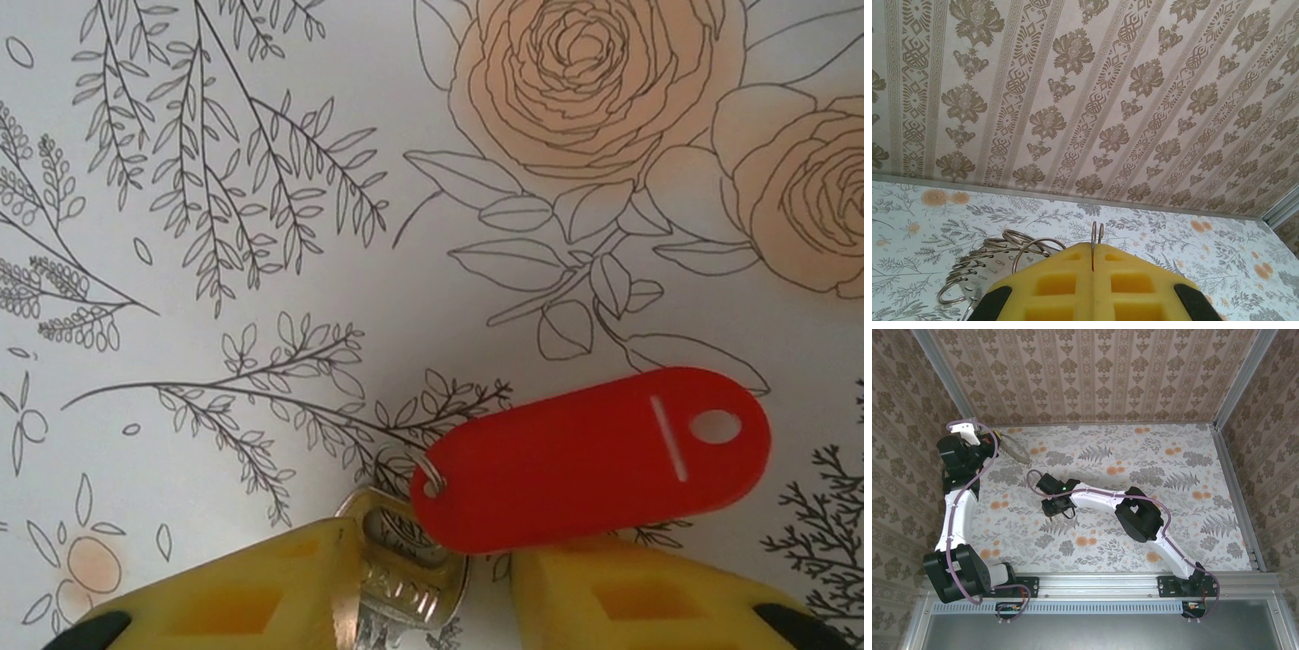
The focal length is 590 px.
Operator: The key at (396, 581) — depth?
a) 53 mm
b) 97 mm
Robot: b
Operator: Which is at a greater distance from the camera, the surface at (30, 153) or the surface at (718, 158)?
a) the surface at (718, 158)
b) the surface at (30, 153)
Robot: b
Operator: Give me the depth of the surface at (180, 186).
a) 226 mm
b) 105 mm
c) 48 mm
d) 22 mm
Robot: b
